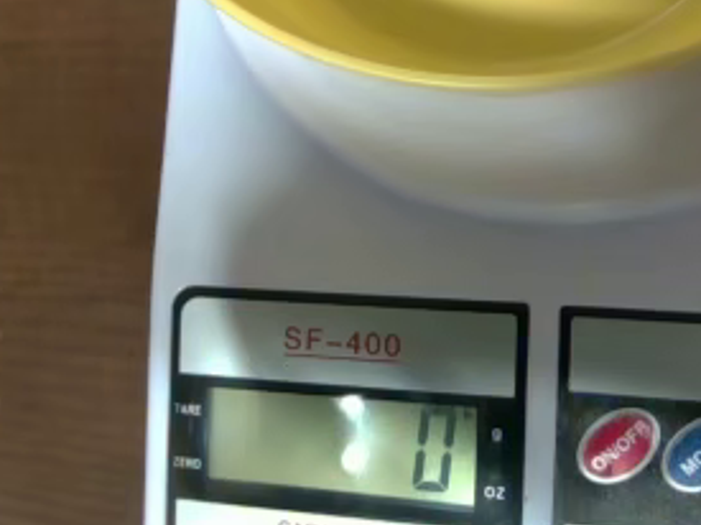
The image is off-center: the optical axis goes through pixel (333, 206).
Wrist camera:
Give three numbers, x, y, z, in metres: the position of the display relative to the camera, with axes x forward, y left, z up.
0.156, -0.002, -0.045
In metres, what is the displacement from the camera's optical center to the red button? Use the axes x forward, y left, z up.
0.146, -0.050, -0.041
